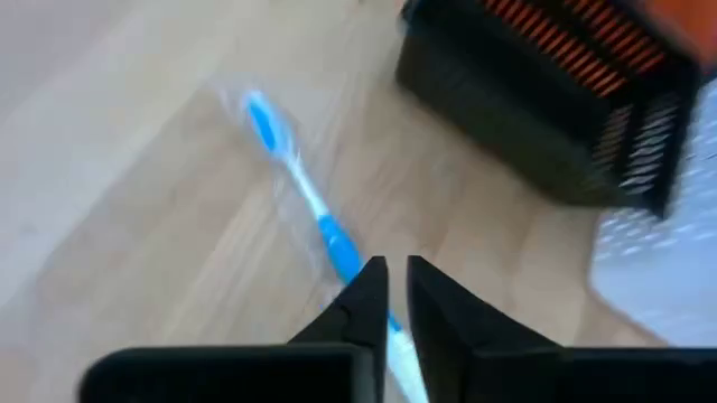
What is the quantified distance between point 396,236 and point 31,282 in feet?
0.479

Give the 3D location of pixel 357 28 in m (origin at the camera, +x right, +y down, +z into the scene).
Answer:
(-0.002, -0.100, 0.205)

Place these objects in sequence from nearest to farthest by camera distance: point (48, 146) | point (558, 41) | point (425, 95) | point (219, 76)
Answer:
point (48, 146), point (219, 76), point (425, 95), point (558, 41)

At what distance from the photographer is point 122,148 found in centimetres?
15.0

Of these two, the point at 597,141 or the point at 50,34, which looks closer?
the point at 50,34

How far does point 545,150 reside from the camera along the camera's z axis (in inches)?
6.94

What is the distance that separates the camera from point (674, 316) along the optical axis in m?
0.178

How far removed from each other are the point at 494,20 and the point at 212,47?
0.170m

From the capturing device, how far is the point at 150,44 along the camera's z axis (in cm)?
16.5

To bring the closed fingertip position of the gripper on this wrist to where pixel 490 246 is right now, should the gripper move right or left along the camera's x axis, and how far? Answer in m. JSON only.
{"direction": "right", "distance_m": 0.060}

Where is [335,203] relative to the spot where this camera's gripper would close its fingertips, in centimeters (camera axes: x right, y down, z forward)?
(-2.3, -2.0, 6.5)

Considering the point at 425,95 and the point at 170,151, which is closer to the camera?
the point at 170,151

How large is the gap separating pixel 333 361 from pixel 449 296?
4.8 cm

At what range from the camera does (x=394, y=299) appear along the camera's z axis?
0.565 ft

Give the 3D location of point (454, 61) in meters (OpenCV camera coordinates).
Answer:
(0.040, -0.063, 0.158)

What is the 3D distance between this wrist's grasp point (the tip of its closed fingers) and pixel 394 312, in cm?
6.9

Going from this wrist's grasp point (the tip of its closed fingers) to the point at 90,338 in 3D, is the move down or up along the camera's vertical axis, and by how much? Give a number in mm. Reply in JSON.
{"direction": "down", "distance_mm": 30}

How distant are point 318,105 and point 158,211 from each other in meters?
0.089

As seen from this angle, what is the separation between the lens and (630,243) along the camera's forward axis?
188mm

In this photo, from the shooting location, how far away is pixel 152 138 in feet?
0.509

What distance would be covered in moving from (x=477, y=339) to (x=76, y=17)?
0.203 meters

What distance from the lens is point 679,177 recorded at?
0.176m

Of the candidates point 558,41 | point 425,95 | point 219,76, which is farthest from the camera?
point 558,41

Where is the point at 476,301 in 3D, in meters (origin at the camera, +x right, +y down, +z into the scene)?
(0.024, 0.020, 0.075)

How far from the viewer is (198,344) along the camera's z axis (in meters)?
0.142

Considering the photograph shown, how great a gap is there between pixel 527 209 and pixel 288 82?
15.1 cm

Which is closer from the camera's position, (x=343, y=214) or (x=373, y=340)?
(x=373, y=340)
